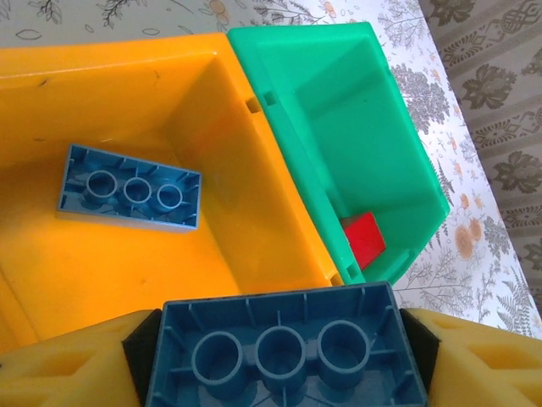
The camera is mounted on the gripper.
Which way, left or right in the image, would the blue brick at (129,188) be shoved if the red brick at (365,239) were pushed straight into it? left
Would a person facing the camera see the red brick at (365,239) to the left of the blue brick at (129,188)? yes
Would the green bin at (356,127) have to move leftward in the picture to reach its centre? yes
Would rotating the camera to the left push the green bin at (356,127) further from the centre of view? yes
